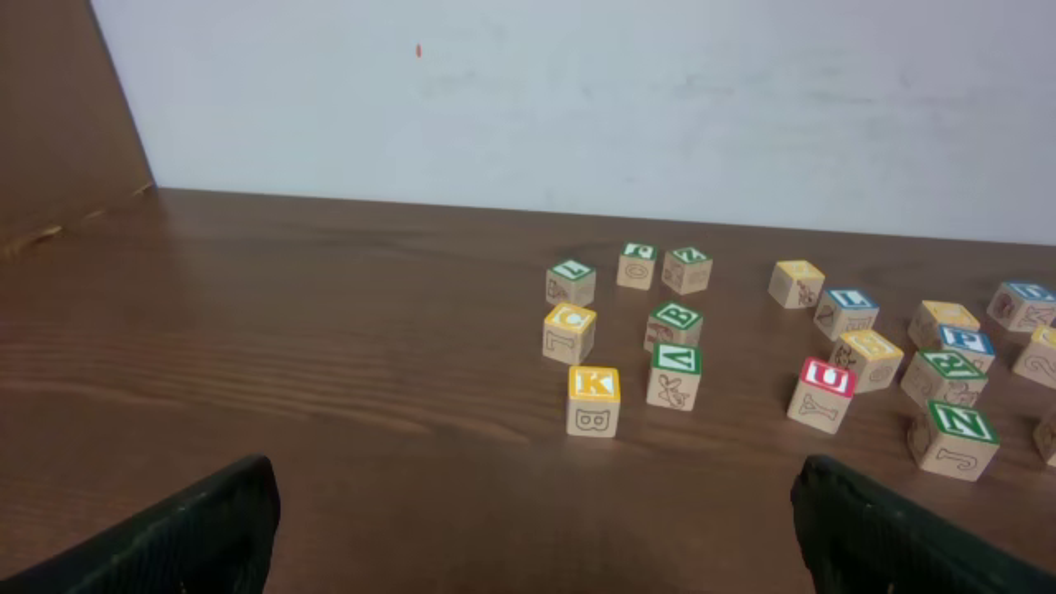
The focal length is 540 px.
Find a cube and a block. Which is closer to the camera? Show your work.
Cube: pixel (867, 353), depth: about 35.4 cm
Block: pixel (951, 438), depth: about 29.2 cm
Depths: 29.2 < 35.4
Closer to the camera: block
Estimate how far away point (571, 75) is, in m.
0.544
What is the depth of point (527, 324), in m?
0.427
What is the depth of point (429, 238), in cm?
55.3
